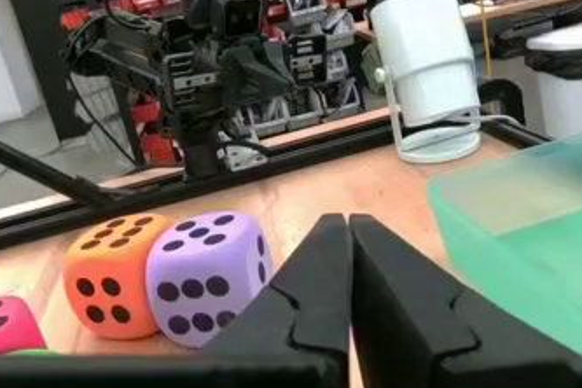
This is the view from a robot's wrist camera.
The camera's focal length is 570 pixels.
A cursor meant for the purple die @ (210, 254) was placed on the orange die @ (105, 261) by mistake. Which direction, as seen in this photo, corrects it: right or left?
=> Right.
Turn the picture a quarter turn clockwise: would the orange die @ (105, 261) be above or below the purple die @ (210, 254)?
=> Above.
